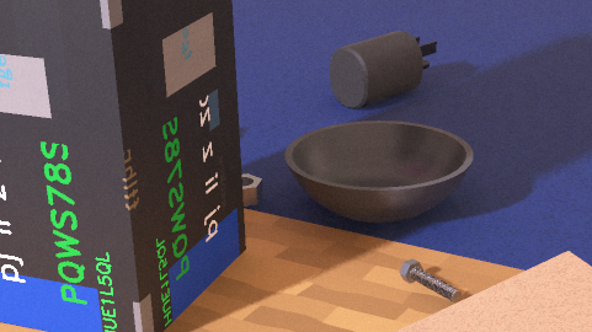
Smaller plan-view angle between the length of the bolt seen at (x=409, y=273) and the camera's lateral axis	55°
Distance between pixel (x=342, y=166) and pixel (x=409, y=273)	0.10m
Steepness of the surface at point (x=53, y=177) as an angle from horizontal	90°
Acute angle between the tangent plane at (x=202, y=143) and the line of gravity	0°
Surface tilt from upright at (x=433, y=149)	30°
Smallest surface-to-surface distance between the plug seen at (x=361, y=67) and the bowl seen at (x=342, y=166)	0.08m
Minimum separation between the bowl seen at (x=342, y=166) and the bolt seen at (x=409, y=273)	0.03m
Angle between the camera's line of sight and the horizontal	22°
